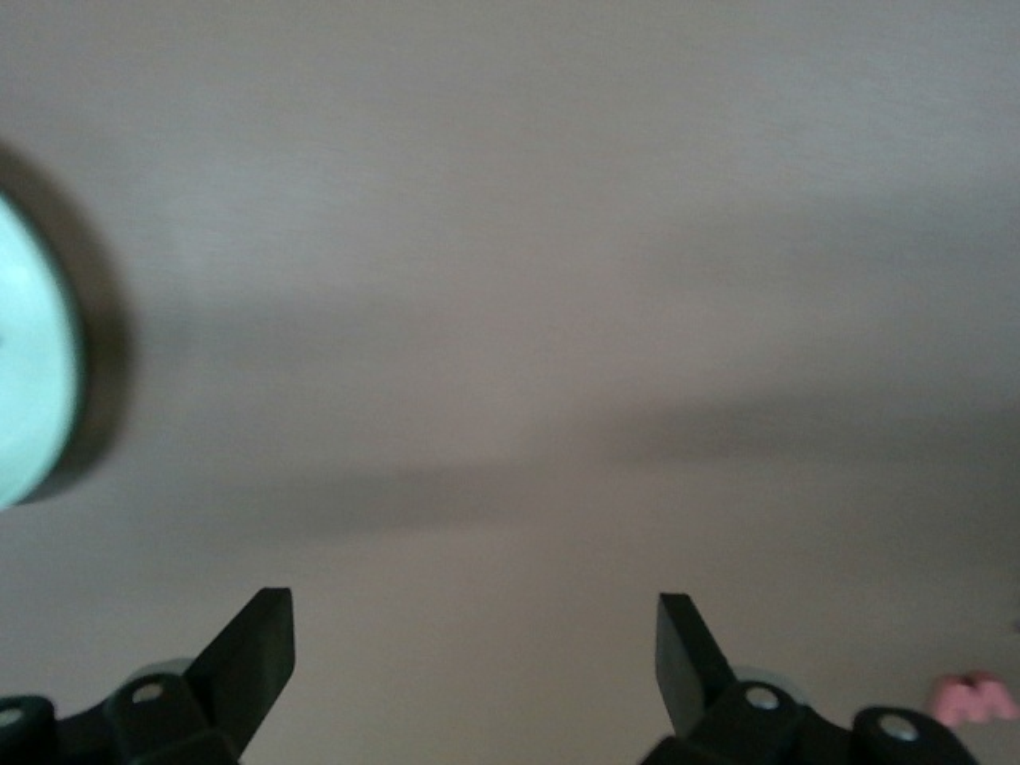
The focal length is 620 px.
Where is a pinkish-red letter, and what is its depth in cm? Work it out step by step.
Position in the image: (976, 695)
Edge pixels: (969, 675), (976, 722)
Apparent span = √((976 - 969)² + (722 - 675)²) = 48 px
Physical span ≈ 2.3 cm
Depth = focal length · physical span / apparent span = 620 · 2.3 / 48 = 29.7 cm
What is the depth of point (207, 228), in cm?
28.6
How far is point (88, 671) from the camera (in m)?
0.36
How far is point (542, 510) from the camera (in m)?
0.31
